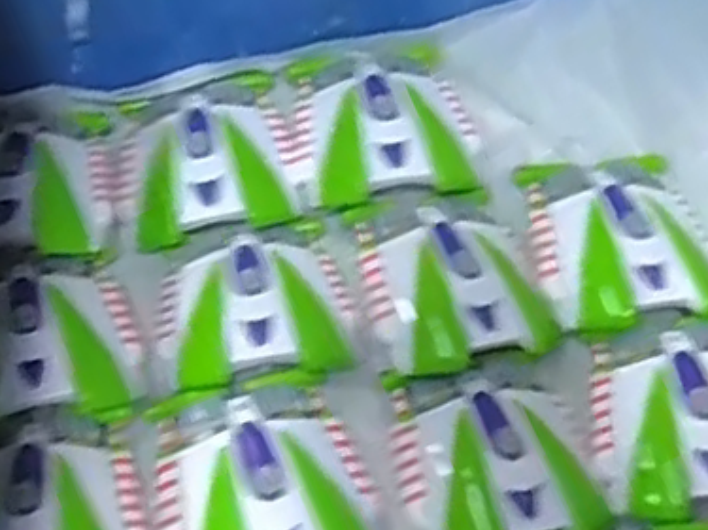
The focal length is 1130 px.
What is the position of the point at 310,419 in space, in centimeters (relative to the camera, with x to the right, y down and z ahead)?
(-2.2, 7.9, 57.8)

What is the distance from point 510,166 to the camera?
2.240ft

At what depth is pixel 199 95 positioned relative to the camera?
70.6 cm

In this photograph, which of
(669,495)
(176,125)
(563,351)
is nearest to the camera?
(669,495)

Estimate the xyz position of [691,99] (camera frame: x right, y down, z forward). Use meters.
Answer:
(0.203, -0.099, 0.684)

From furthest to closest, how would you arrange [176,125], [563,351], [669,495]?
[176,125] > [563,351] > [669,495]

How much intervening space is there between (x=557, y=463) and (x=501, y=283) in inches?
4.03

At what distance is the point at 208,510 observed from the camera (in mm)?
536

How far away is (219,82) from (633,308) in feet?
0.94

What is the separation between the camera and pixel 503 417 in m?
0.57

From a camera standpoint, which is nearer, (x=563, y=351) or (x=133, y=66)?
(x=563, y=351)

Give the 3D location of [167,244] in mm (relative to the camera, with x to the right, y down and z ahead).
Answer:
(-106, -12, 646)

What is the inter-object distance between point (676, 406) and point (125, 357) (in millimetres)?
287

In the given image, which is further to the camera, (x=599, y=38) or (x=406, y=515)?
(x=599, y=38)

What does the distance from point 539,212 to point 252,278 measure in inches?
6.53

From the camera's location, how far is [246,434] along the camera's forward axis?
56.3 centimetres

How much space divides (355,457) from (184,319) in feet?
0.38

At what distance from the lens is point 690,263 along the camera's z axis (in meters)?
0.62

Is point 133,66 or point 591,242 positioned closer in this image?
point 591,242

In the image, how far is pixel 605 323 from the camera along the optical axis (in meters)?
0.61

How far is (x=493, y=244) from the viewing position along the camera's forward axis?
635mm

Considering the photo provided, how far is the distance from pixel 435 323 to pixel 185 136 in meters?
0.19

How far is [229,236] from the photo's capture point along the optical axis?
2.134ft
